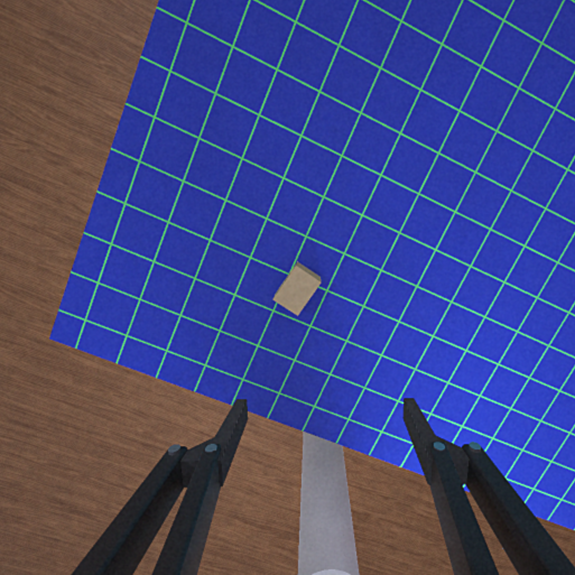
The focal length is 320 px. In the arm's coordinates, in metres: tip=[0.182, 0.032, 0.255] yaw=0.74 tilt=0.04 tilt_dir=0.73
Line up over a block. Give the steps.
Block: pixel (297, 288)
Where the gripper would land: (318, 300)
Offset right in the image ≈ -0.023 m
Offset up in the image ≈ 0.022 m
Image right, in the arm's axes = (cos(yaw), sin(yaw)) = (cos(0.74), sin(0.74)) = (0.738, 0.674)
Image up, in the arm's axes = (-sin(yaw), cos(yaw)) = (-0.674, 0.738)
Move = offset right · image right + offset up · image up = -0.023 · (0.738, 0.674) + 0.022 · (-0.674, 0.738) = (-0.032, 0.001) m
Target = tip + move = (0.182, 0.032) + (-0.032, 0.001) = (0.150, 0.033) m
Length of the move = √((-0.032)² + 0.001²) = 0.032 m
Lined up before moving (within 0.02 m)? 0.032 ≥ 0.02, so no
